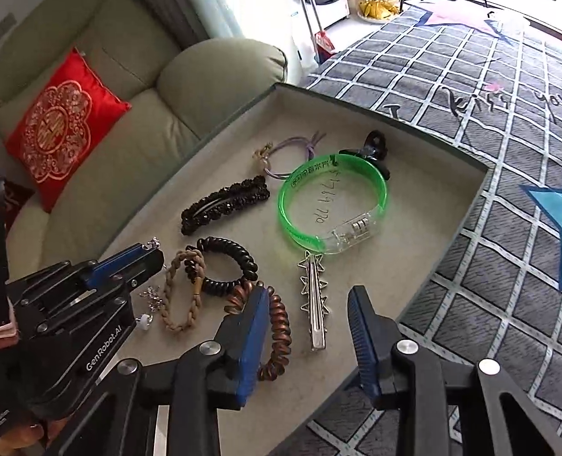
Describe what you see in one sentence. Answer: My black gripper is over a light-coloured tray of hair ties, hair clips and a green band, with a greenish sofa and a red cushion on one side and a dark patterned cloth on the other.
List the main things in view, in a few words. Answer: Gripper, tray, hair ties, hair clips, green band, sofa, red cushion, patterned cloth
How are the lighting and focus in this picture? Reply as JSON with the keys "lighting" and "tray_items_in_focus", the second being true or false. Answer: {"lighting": "bright enough to see clearly", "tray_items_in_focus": true}
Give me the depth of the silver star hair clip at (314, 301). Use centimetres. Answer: The silver star hair clip at (314, 301) sits about 16.2 cm away.
